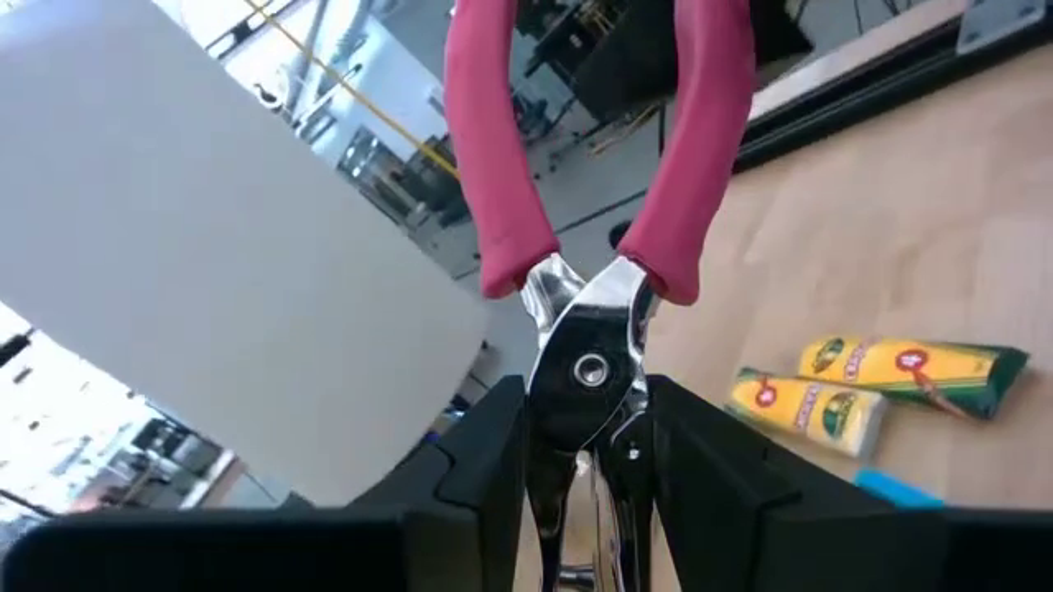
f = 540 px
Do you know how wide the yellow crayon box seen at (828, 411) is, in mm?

31 millimetres

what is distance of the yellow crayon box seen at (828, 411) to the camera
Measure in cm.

28.5 centimetres

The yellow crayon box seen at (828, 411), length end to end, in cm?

8.9 centimetres

